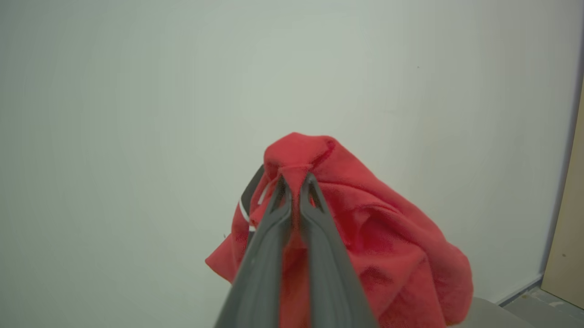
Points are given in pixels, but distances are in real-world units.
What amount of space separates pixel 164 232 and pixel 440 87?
2.568 ft

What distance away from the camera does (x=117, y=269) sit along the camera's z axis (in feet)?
1.294

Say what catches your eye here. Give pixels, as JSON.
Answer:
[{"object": "garment", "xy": [365, 237]}]

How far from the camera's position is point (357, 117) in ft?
1.788

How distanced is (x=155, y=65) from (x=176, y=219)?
28.6cm

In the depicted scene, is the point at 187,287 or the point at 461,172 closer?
the point at 187,287

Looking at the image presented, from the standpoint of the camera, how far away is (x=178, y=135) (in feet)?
1.354

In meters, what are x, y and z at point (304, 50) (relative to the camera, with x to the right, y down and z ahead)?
(0.027, -0.270, 0.478)

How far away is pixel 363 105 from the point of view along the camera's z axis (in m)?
0.547

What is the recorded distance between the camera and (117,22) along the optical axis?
36.0 cm

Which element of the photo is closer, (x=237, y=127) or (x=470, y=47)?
(x=237, y=127)

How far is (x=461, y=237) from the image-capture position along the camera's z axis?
0.743 m

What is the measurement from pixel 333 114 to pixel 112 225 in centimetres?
49.9

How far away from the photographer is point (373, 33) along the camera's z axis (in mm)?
523

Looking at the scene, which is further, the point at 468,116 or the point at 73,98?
the point at 468,116

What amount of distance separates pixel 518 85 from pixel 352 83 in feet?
2.209

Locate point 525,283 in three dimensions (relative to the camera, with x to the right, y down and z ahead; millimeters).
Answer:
(1070, 501, 945)

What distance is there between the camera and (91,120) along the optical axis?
36.2 cm
